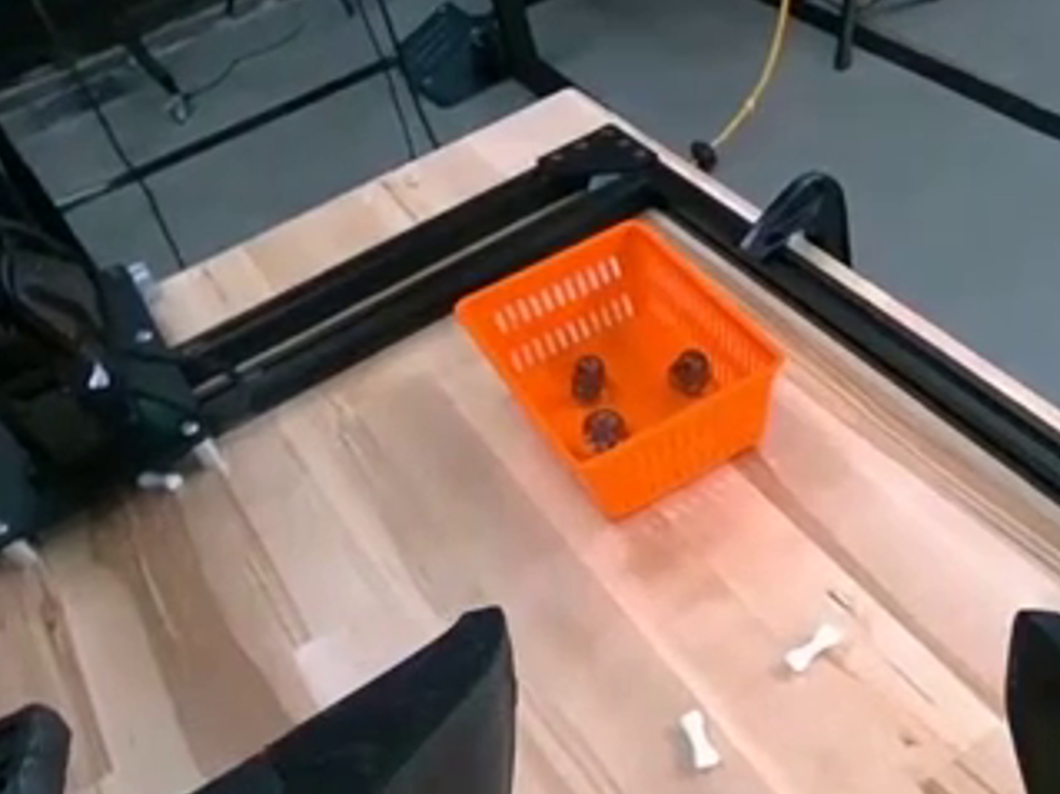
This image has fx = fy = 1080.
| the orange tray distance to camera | 60.5 centimetres. |
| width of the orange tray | 11.9 centimetres. |
